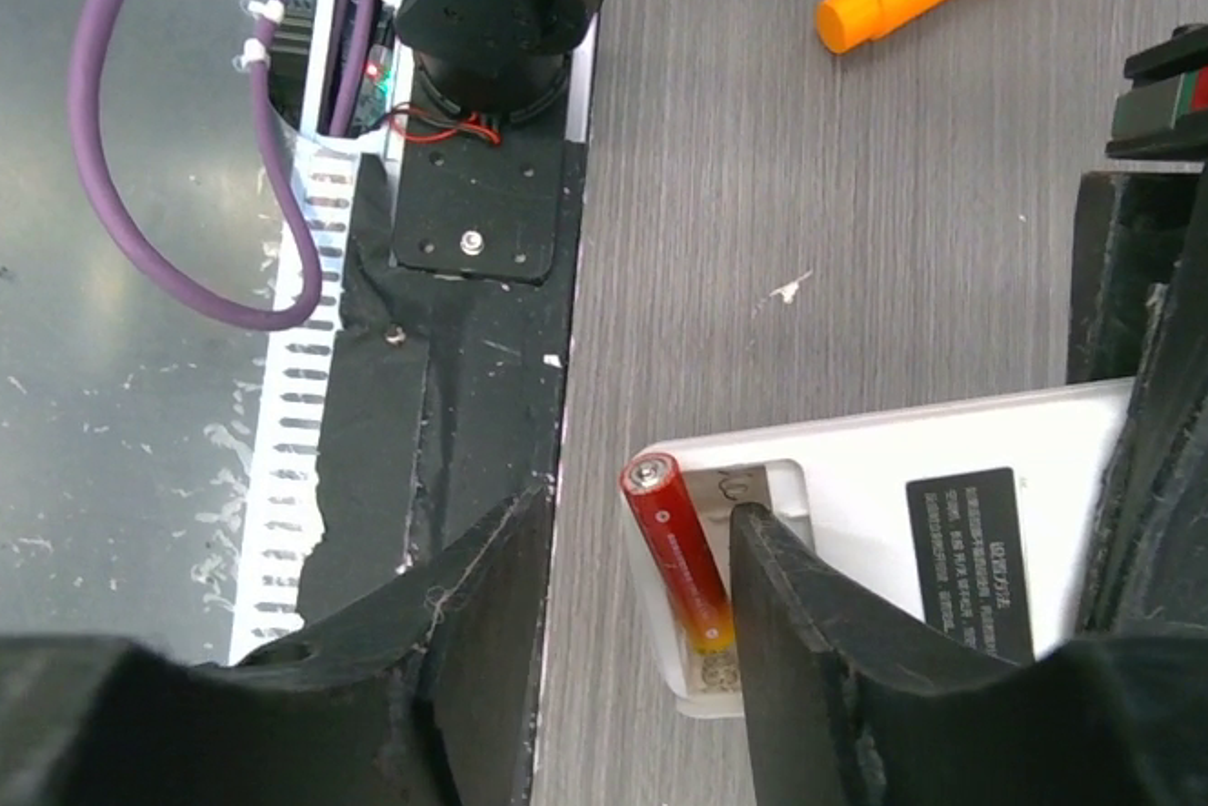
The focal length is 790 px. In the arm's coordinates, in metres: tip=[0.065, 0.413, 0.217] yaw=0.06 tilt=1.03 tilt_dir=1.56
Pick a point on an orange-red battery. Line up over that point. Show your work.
Orange-red battery: at (654, 484)
Spot straight below the gripper: (634, 511)
Offset right in the picture ≈ 0.000 m
Offset up in the picture ≈ 0.004 m
Picture right, in the arm's axes = (cos(yaw), sin(yaw)) = (cos(0.06), sin(0.06)) = (0.998, 0.060)
Picture up, in the arm's axes = (-sin(yaw), cos(yaw)) = (-0.060, 0.998)
Move = offset right * picture right + offset up * picture up = 0.000 * (0.998, 0.060) + 0.004 * (-0.060, 0.998) = (0.000, 0.004) m
Target = tip + move = (0.065, 0.413) + (0.000, 0.004) = (0.065, 0.417) m
Length of the move = sqrt(0.000^2 + 0.004^2) = 0.004 m
Already lined up (within 0.02 m)? 0.004 < 0.02, so yes
